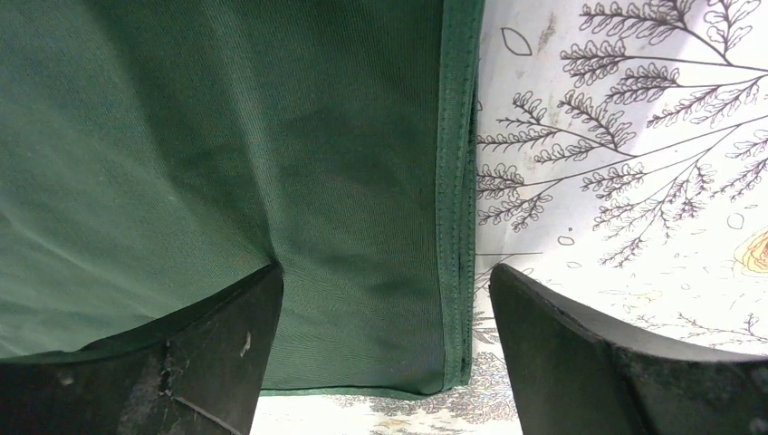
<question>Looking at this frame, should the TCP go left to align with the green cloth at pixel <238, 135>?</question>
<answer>yes</answer>
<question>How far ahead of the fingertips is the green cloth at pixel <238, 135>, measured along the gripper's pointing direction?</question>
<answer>0.6 cm</answer>
